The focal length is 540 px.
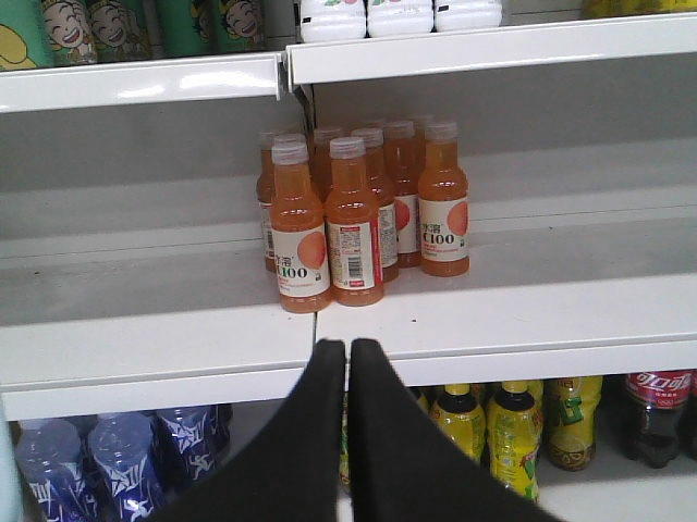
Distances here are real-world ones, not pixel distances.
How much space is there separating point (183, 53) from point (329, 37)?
27.9 centimetres

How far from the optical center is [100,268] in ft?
2.70

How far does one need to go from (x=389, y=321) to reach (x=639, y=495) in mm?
429

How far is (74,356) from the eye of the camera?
1.927 feet

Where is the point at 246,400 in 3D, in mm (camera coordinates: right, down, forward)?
(-100, 159, 542)

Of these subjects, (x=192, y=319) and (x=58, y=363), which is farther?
(x=192, y=319)

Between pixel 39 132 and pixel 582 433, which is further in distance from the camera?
pixel 39 132

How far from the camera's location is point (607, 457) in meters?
0.77

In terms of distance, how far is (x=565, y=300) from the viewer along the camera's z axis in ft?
2.03

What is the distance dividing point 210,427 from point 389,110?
530 millimetres

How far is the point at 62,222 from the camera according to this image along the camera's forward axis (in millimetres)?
840

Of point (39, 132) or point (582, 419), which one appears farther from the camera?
point (39, 132)

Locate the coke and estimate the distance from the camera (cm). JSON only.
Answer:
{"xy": [656, 418], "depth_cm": 72.2}

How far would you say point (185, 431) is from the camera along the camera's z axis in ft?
2.40

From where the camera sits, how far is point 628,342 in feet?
1.75

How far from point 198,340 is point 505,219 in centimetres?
50.3

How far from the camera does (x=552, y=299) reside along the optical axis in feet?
2.04

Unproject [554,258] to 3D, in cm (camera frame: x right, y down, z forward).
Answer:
(28.2, 2.1, 73.4)
